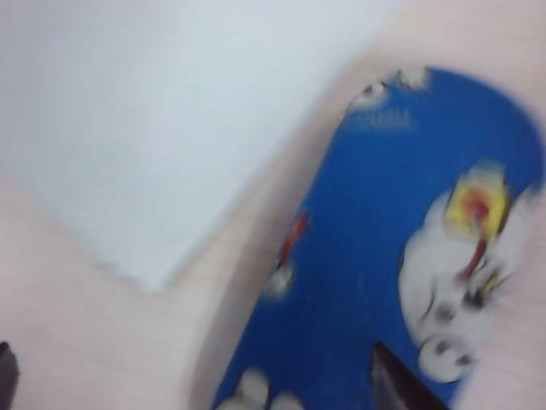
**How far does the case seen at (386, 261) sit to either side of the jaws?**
right by 5.3 cm

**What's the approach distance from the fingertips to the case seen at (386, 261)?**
about 3.8 cm

